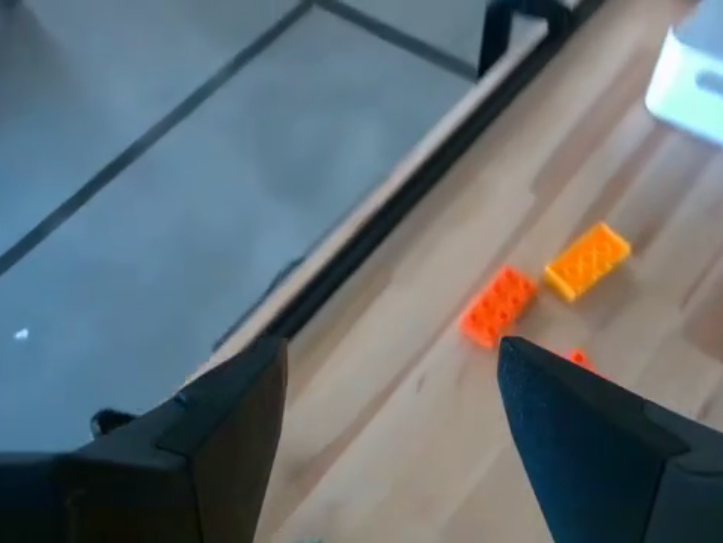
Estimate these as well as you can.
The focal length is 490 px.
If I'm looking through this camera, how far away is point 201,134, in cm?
171.0 cm
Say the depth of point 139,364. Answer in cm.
136.3 cm
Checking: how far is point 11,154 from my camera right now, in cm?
179.5 cm
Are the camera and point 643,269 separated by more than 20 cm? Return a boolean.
true
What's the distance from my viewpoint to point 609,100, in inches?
19.2 in
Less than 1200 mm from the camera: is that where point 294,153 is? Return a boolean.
false
